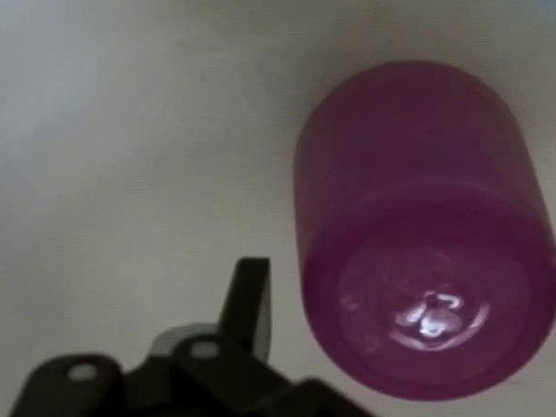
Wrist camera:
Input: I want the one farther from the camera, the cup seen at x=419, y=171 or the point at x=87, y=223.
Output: The point at x=87, y=223.
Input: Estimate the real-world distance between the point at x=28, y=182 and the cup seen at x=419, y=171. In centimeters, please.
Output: Approximately 14.7 cm.
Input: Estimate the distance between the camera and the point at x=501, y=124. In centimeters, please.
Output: Approximately 19.1 cm.
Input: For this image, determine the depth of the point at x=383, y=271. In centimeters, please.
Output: Approximately 15.6 cm.
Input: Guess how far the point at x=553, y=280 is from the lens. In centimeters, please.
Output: Approximately 15.1 cm.
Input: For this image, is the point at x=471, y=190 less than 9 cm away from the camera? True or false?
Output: False.
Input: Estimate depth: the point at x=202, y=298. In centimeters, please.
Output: Approximately 25.9 cm.
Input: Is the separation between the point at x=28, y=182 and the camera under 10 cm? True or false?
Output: False.
